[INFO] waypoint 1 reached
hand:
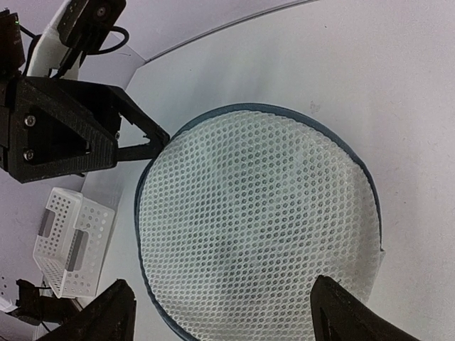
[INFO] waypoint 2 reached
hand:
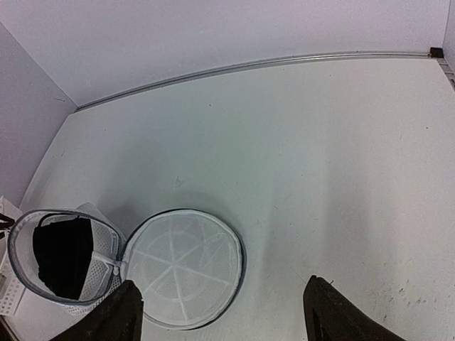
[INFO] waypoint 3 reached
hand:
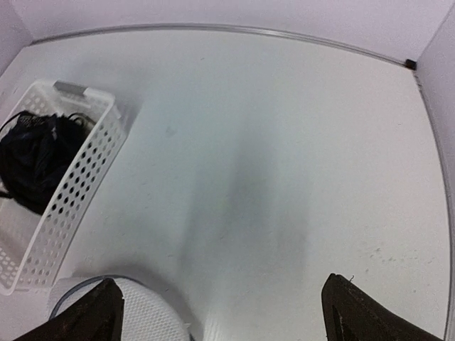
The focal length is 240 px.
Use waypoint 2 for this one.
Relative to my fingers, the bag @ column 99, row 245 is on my left.
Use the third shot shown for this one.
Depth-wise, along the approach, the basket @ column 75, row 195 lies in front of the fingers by 7 in.
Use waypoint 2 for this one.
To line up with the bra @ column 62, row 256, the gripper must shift left.
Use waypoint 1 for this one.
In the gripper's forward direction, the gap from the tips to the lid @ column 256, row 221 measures 2 in.
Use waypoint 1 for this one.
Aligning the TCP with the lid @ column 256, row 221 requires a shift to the right.
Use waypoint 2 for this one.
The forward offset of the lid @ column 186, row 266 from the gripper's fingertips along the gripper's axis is 5 in.
